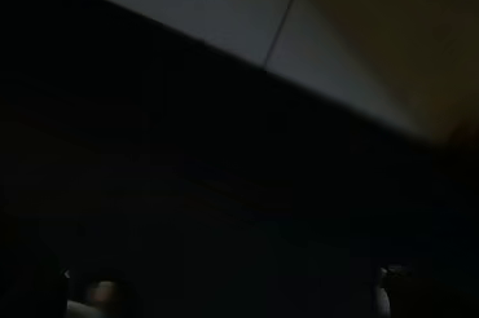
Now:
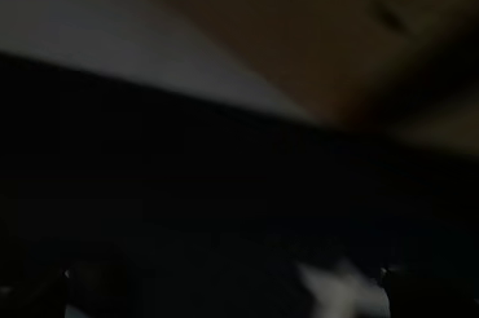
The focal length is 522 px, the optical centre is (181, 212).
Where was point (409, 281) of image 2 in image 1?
on the gripper
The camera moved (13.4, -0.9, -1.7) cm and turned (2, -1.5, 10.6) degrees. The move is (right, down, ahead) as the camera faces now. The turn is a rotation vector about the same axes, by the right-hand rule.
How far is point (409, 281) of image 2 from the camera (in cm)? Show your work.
In image 1: it moves with the camera, so can't triangulate
Depth ~ 10.6 cm
